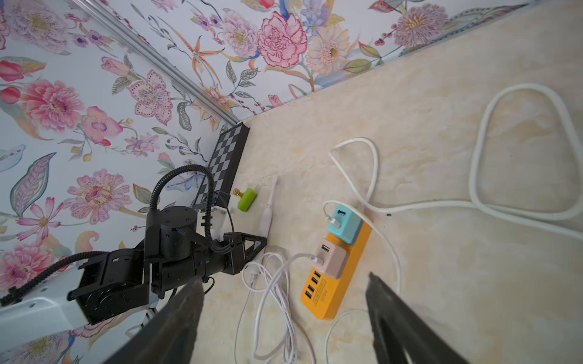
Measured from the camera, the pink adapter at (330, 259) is 27.7 cm away.
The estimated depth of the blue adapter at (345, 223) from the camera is 28.7 cm.
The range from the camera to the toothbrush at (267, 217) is 49.8 cm.
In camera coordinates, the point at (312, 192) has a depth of 44.4 cm.
